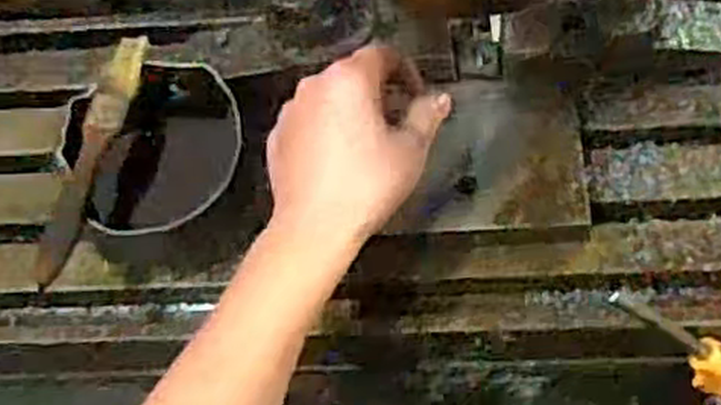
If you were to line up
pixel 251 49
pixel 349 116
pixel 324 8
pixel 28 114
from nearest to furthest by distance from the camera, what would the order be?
pixel 349 116
pixel 324 8
pixel 251 49
pixel 28 114

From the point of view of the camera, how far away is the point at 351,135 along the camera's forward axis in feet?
1.470

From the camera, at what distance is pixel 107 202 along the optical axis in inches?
21.60

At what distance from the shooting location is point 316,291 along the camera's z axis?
1.379 feet

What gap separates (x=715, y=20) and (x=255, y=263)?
0.985 ft

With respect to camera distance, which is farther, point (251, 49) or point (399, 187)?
point (251, 49)

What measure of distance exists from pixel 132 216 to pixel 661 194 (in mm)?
298

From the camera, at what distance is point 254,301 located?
40.2 centimetres

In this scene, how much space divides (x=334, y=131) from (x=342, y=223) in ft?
0.147

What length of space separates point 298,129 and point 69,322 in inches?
9.17

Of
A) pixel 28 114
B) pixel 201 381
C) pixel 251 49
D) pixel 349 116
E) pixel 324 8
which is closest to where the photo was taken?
pixel 201 381

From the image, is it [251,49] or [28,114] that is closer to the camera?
[251,49]

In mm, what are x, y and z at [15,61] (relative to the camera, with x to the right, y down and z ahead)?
(-231, -95, 659)

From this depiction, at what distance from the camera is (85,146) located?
0.519m

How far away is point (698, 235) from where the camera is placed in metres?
0.508

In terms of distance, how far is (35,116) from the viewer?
663mm

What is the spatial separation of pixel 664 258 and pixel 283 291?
0.710 ft

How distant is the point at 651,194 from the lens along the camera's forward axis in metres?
0.524

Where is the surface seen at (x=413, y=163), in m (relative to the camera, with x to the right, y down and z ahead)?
(0.026, -0.019, 0.461)

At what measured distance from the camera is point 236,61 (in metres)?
0.570

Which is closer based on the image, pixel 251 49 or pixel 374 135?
pixel 374 135

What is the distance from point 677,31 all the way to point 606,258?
137 mm

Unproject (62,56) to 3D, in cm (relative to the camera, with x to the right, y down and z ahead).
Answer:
(-20.6, -10.1, 67.6)
